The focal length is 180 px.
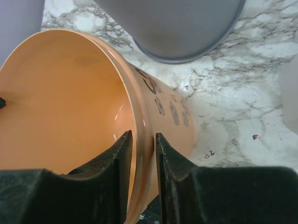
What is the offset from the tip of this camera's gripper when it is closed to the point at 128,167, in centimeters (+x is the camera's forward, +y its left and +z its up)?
(-1.8, 1.0, -1.9)

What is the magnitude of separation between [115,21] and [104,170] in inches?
18.22

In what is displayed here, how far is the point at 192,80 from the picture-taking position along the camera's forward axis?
365 millimetres

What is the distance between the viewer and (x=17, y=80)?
0.237 meters

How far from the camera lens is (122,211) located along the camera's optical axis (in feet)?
0.345

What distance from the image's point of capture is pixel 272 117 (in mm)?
303

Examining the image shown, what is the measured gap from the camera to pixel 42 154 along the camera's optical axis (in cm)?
26.9

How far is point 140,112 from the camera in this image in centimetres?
14.0

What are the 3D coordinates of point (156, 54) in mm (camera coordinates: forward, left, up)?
(382, -14, 122)

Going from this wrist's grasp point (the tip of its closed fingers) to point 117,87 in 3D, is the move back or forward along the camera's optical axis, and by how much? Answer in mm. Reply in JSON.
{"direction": "forward", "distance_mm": 149}

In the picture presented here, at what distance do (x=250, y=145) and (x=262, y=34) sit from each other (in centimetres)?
19.3

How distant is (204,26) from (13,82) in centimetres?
28.6

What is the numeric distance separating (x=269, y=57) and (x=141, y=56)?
252mm

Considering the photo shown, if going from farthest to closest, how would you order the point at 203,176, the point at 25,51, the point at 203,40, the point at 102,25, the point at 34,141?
1. the point at 102,25
2. the point at 203,40
3. the point at 34,141
4. the point at 25,51
5. the point at 203,176

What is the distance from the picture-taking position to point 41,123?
273 mm

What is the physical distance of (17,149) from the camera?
0.823 ft

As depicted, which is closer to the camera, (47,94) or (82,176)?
(82,176)

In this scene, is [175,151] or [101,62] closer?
[175,151]

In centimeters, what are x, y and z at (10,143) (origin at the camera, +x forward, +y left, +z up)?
(24.7, 19.2, -4.2)

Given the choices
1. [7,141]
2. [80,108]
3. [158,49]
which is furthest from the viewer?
[158,49]

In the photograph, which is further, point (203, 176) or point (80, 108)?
point (80, 108)

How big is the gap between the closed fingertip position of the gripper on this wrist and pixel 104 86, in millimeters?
171

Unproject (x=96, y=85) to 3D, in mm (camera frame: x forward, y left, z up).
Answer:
(288, 86, 44)

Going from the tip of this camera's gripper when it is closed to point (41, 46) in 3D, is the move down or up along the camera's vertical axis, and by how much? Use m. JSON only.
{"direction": "up", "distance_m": 0.097}

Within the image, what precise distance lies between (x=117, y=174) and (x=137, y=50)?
0.376 metres

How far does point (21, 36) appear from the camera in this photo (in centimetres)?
58.1

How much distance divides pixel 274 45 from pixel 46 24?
0.630 meters
